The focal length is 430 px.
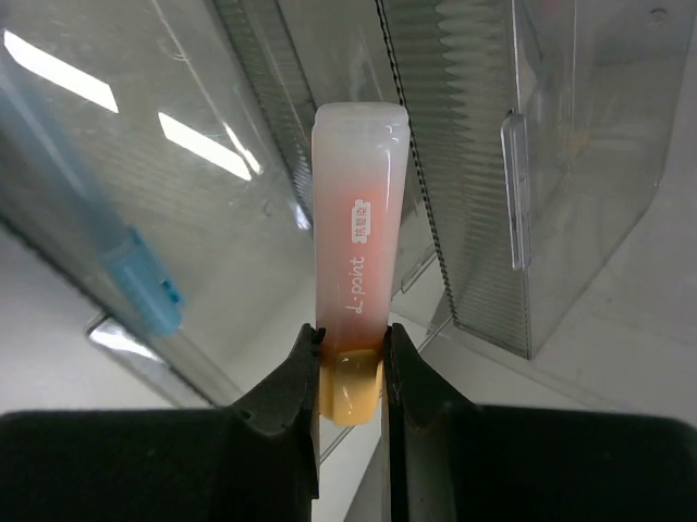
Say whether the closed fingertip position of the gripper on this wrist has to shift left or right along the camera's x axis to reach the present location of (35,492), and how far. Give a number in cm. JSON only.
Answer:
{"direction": "left", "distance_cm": 2.1}

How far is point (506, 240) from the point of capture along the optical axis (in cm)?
18.5

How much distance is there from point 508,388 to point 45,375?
1.385ft

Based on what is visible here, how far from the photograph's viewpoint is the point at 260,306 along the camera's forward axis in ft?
0.975

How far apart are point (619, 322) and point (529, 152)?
34.5cm

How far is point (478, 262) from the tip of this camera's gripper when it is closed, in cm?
9.0

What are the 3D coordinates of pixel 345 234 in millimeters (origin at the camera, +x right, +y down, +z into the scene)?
(-2, -8, 110)

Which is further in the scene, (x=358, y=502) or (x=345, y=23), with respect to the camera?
(x=358, y=502)

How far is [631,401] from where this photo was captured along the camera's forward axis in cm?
39.8

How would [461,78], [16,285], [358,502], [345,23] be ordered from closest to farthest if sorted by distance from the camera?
1. [461,78]
2. [345,23]
3. [16,285]
4. [358,502]

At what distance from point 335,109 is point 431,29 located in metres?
0.069

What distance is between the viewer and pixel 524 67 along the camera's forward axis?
0.448ft

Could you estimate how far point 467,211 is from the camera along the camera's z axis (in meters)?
0.189

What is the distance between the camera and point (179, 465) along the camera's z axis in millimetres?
39

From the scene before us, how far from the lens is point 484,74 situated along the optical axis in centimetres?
14.2

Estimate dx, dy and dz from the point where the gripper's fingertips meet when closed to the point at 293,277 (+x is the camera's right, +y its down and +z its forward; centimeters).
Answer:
(-4.2, -1.3, 16.2)

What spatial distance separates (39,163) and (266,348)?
18.2 centimetres

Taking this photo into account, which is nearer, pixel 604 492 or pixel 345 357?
pixel 604 492

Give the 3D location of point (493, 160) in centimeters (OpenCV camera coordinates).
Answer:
(5.3, -3.9, 16.1)

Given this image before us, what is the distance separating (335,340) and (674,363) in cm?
40.1

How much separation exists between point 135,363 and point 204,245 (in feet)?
0.255

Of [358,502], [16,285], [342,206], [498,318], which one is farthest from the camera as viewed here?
[358,502]

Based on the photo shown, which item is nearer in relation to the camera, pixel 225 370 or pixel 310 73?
pixel 310 73

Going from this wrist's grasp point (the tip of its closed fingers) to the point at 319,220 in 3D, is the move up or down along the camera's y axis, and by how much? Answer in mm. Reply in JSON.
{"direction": "up", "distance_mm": 35}

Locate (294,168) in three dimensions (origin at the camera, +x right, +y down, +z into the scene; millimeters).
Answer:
(-38, -62, 275)

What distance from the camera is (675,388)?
1.244 feet

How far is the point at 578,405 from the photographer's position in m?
0.423
